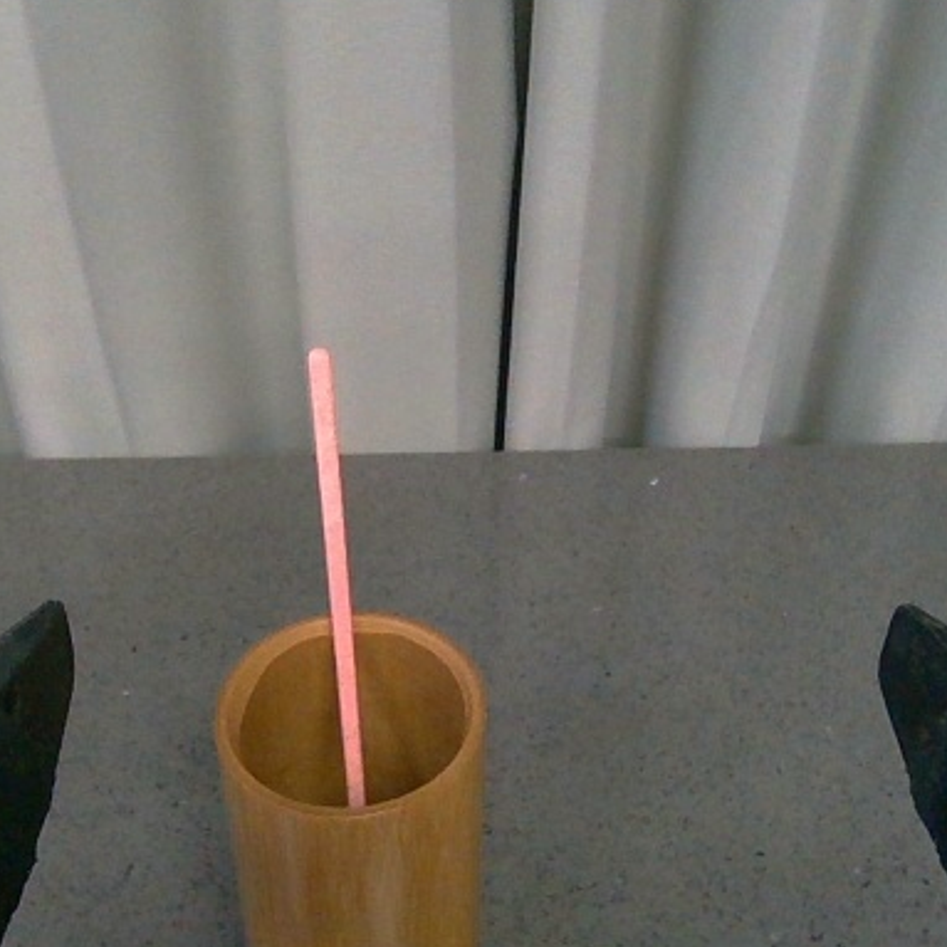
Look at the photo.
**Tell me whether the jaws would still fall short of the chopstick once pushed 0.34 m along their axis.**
no

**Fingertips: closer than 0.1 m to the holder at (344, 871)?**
no

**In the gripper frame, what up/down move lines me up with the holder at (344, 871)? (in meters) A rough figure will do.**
down: 0.17 m

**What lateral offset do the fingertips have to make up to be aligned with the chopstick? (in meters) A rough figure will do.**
left: 0.02 m

